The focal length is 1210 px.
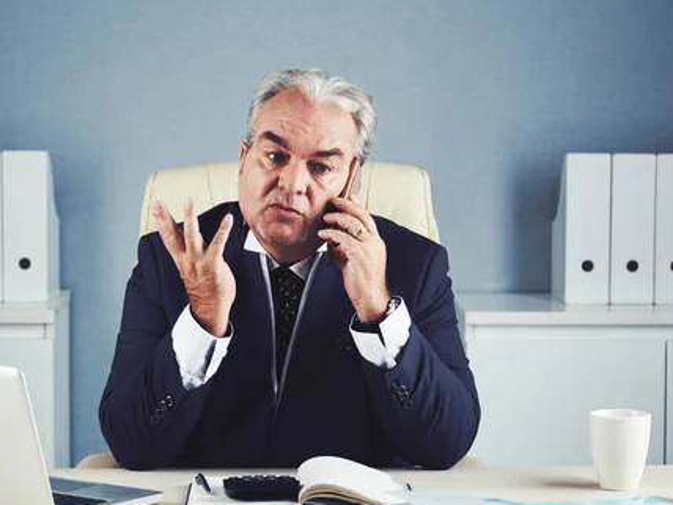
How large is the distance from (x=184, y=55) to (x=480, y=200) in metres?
0.93

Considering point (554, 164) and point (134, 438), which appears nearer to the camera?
point (134, 438)

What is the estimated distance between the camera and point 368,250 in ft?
5.76

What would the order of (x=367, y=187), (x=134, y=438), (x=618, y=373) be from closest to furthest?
(x=134, y=438)
(x=367, y=187)
(x=618, y=373)

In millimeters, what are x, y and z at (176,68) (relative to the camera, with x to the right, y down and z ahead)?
(-448, -517, 3375)

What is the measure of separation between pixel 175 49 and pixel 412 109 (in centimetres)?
69

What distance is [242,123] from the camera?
134 inches

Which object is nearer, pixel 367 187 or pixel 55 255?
pixel 367 187

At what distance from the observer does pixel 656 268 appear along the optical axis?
315 centimetres

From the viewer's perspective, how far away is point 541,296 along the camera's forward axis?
3.38 meters

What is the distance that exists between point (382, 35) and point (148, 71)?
0.67 meters

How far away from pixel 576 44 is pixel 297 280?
1.72m

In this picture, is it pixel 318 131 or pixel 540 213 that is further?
pixel 540 213

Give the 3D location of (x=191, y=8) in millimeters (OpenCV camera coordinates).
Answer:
(-407, -682, 3364)

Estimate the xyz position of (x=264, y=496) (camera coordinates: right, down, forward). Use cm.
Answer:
(-8, 28, 139)

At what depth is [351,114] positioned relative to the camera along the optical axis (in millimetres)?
1959

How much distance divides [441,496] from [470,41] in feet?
7.45

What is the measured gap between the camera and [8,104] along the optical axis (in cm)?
334

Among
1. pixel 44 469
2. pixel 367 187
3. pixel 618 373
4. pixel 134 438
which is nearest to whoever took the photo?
pixel 44 469

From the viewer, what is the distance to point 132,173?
3.39 m

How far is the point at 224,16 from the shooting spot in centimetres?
337

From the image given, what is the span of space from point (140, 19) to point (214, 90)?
0.93 ft

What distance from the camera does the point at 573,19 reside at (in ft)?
11.2
